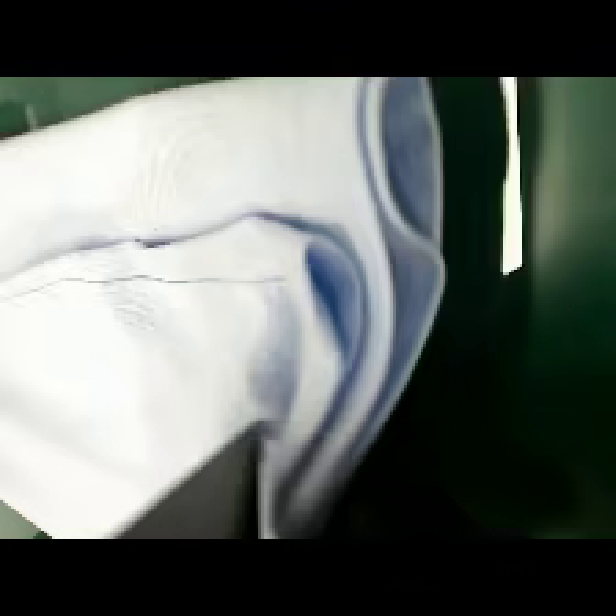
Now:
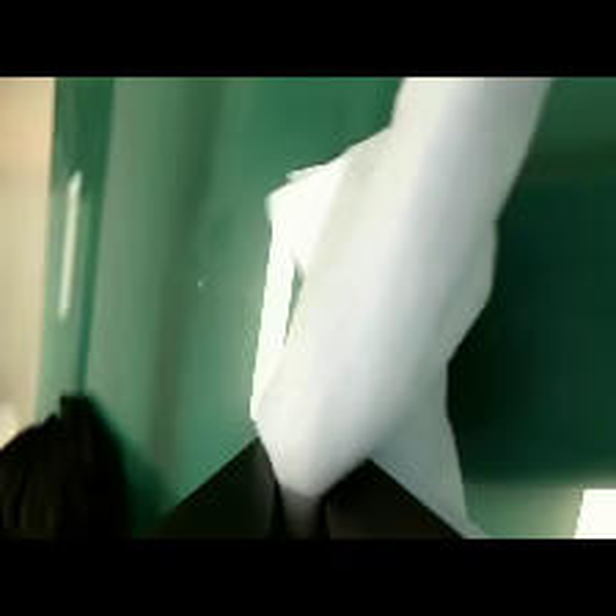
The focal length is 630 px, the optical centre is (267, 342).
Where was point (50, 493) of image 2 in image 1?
out of view
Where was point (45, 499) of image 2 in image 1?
out of view
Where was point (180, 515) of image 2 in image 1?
on the gripper
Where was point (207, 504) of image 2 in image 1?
on the gripper
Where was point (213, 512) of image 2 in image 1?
on the gripper
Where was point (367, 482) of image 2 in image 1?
on the gripper
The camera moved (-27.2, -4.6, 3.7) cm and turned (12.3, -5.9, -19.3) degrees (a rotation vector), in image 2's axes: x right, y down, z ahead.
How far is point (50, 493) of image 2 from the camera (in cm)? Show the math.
Match in image 1: out of view, so can't triangulate
Depth ≈ 67.1 cm
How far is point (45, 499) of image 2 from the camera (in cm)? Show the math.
Match in image 1: out of view, so can't triangulate
Depth ≈ 67.1 cm
